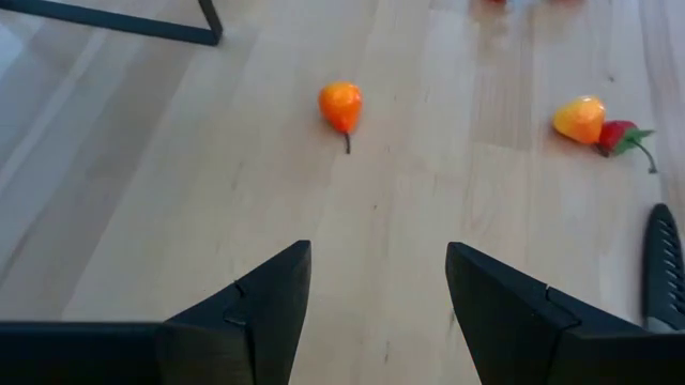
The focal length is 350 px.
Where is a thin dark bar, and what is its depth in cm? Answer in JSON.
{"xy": [157, 28], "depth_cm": 30.0}
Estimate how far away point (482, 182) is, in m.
0.25
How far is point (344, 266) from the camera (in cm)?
22.6
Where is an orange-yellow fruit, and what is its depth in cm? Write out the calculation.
Location: (579, 117)
Edges: (579, 97), (579, 141)
Size in pixels = 141 - 97 = 44 px
Physical size ≈ 3.1 cm
Distance = focal length · physical size / size in pixels = 350 · 3.1 / 44 = 24.7 cm
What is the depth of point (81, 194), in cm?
24.3
